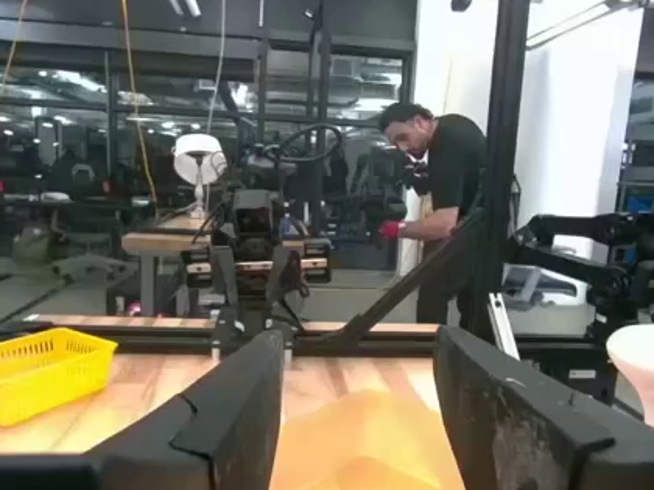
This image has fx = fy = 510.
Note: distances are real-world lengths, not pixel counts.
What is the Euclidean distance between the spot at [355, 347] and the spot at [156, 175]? 4.29 meters
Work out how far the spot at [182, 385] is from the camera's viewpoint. 0.63 meters
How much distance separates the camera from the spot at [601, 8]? 3.92 meters
